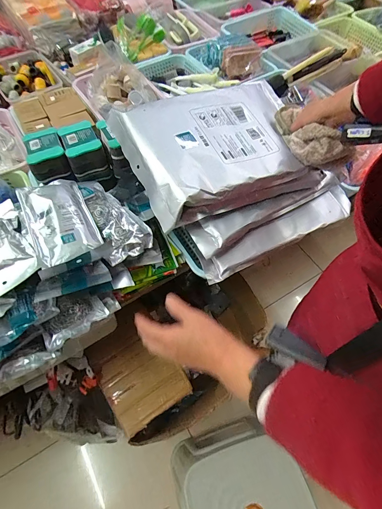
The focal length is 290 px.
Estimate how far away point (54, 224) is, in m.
0.505
